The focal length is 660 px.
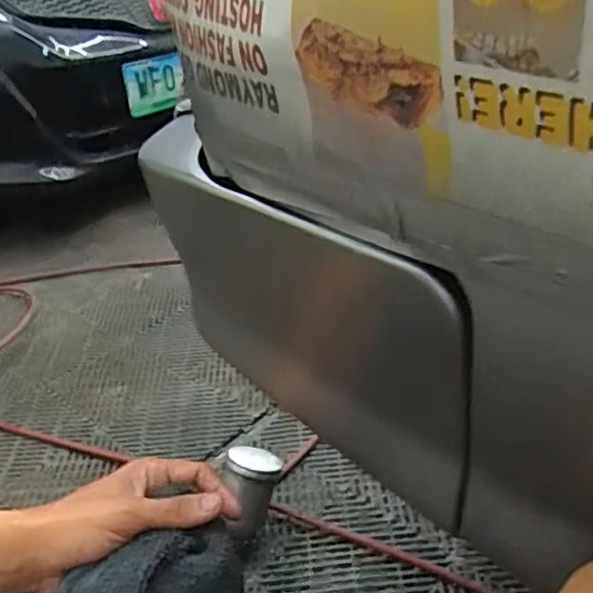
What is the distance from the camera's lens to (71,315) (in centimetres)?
154.2

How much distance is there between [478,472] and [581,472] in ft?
0.180

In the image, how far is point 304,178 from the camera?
0.303 meters

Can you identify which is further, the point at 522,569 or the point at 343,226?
the point at 522,569

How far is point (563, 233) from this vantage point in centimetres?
21.8

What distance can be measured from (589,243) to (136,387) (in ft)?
3.919

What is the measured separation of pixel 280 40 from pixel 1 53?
1627mm

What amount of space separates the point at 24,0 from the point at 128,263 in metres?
0.677

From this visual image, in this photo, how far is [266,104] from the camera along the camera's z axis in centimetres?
29.9

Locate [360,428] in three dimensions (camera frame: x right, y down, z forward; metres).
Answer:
(0.038, 0.079, 0.393)

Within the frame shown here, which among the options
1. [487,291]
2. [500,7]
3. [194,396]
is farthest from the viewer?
[194,396]

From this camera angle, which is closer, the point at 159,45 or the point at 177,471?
the point at 177,471

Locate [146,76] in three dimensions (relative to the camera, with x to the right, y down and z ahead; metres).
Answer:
(-0.406, -0.595, 1.800)

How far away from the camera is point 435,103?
22.3 centimetres

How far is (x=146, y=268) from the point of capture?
1.692 meters

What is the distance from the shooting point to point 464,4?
0.194 metres

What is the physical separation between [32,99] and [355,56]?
1.656 meters

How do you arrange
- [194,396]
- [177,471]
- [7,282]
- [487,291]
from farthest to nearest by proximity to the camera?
1. [7,282]
2. [194,396]
3. [177,471]
4. [487,291]

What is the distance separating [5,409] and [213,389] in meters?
0.402

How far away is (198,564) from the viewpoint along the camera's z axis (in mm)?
430

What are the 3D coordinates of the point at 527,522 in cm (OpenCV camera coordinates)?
(11.4, 11.2, 32.2)

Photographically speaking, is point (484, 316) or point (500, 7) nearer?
point (500, 7)

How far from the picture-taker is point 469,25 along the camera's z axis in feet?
0.640
